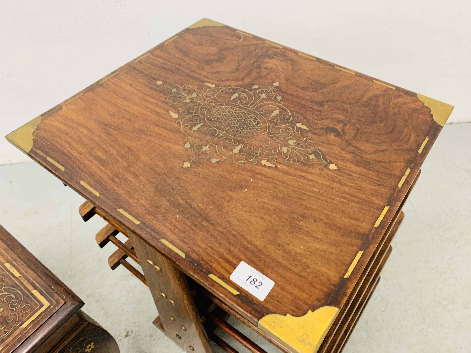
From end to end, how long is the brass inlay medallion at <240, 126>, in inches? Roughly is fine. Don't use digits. eleven inches
